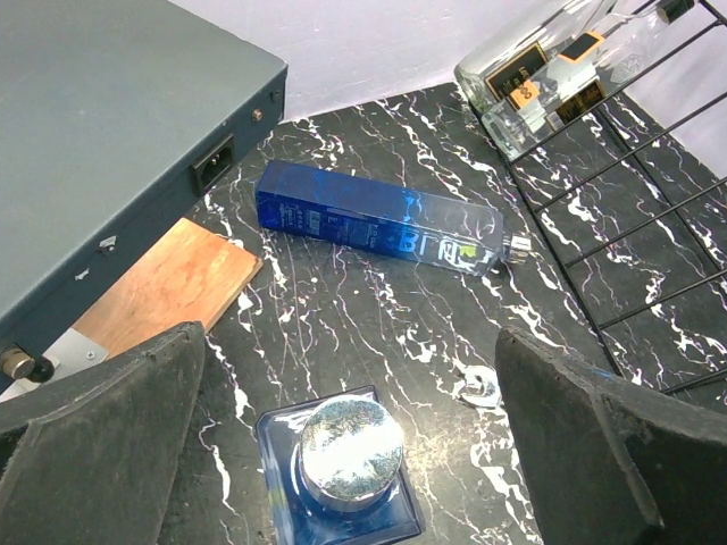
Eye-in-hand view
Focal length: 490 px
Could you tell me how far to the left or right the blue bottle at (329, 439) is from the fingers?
6 mm to the left.
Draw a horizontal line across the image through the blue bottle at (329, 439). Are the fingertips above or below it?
Above.
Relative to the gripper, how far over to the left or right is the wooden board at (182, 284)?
182 mm to the left.
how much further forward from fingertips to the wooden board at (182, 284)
Approx. 246 mm.
